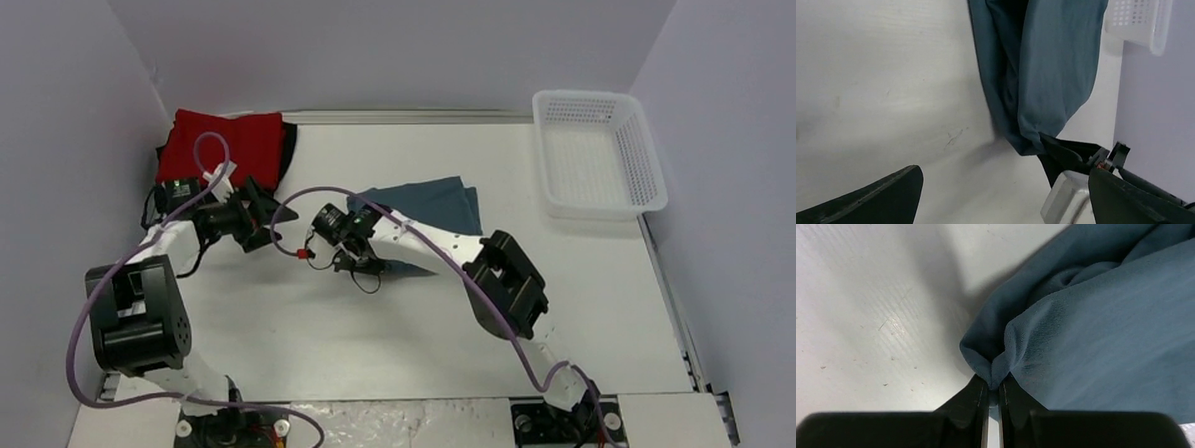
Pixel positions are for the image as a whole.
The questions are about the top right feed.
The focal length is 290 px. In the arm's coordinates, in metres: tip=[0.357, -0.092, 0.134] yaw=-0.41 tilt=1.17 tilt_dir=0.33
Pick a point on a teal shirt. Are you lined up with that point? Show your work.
Teal shirt: at (1041, 53)
Going straight down, the gripper lands at: (874, 146)
Gap right in the image ~ 0.170 m
Gap up in the image ~ 0.072 m
Image right, in the arm's axes = (cos(yaw), sin(yaw)) = (cos(-0.41), sin(-0.41)) = (0.917, -0.399)
Image up, in the arm's axes = (-sin(yaw), cos(yaw)) = (0.399, 0.917)
Move = gap right * image right + gap up * image up = 0.170 * (0.917, -0.399) + 0.072 * (0.399, 0.917) = (0.185, -0.002) m
Goal = tip + move = (0.357, -0.092) + (0.185, -0.002) = (0.542, -0.094) m
Distance to move = sqrt(0.185**2 + (-0.002)**2) = 0.185 m
Lined up (within 0.02 m)? 0.185 >= 0.02, so no
